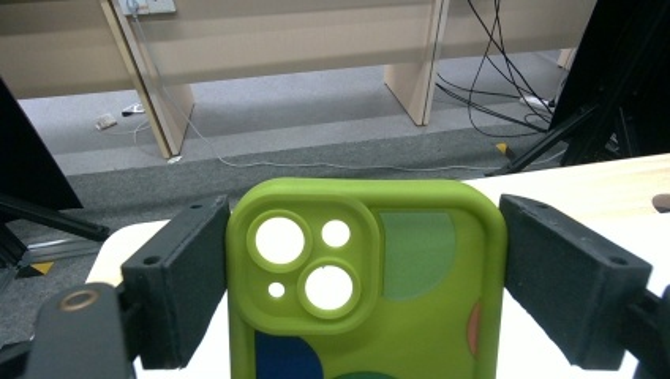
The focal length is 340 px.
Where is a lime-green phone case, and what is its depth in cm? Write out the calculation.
Position in the image: (398, 239)
Edge pixels: (228, 278), (503, 278)
Size in pixels = 503 - 228 = 275 px
Actual size ≈ 6.6 cm
Distance from the camera = focal length * actual size / size in pixels = 340 * 6.6 / 275 = 8.2 cm
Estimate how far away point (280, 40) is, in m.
1.345
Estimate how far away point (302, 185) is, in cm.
8.0
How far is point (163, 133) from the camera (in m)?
1.478
